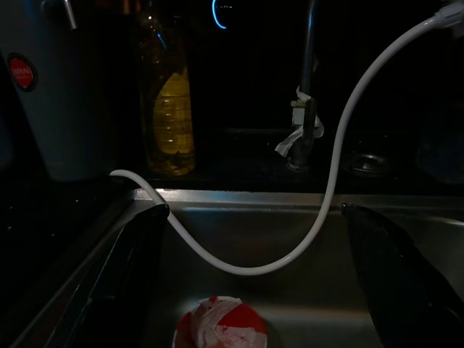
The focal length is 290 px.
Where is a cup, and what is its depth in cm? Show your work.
Position in the image: (219, 323)
Endpoints: (179, 321), (264, 321)
Apparent size = 264 - 179 = 85 px
Physical size ≈ 11.6 cm
Depth = focal length × physical size / apparent size = 290 × 11.6 / 85 = 39.6 cm
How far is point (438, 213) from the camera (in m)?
0.384
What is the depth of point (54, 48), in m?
0.356
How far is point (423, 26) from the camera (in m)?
0.274
